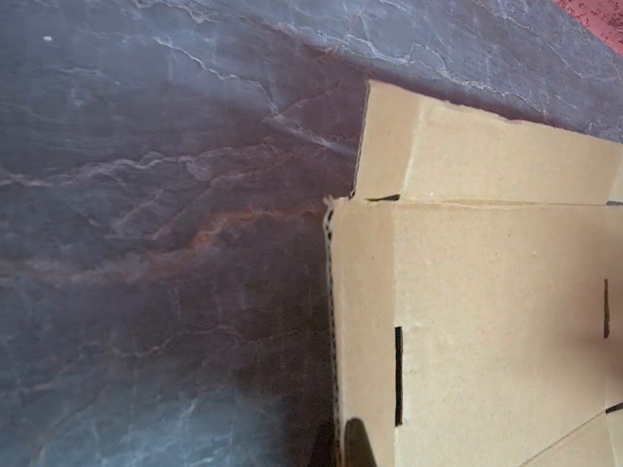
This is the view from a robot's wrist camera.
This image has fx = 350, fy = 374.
Q1. Camera-to-spot at (x=142, y=225) range?
Options: 50 millimeters | 146 millimeters | 72 millimeters | 102 millimeters
A1. 146 millimeters

Q2. Tell me how far into the scene the spot at (x=528, y=378) sits, measured from the camera.
Options: 121 millimeters | 76 millimeters | 195 millimeters | 312 millimeters
A2. 195 millimeters

Q3. Tell which is farther away: the spot at (x=245, y=457) or the spot at (x=456, y=291).
Options: the spot at (x=245, y=457) | the spot at (x=456, y=291)
A3. the spot at (x=456, y=291)

Q4. Need to know the nearer one: the spot at (x=142, y=51) or the spot at (x=572, y=78).
Options: the spot at (x=572, y=78) | the spot at (x=142, y=51)
A4. the spot at (x=142, y=51)

Q5. How much distance lies between the spot at (x=142, y=51) and the spot at (x=456, y=291), point to point?
Options: 295 millimeters | 494 millimeters | 176 millimeters | 826 millimeters
A5. 176 millimeters

Q6. distance from camera to the spot at (x=72, y=310)?
Options: 598 millimeters | 280 millimeters | 132 millimeters
A6. 132 millimeters

Q7. What's the length of the vector from the spot at (x=572, y=78) to the spot at (x=72, y=310)?
Options: 275 millimeters | 400 millimeters
A7. 400 millimeters

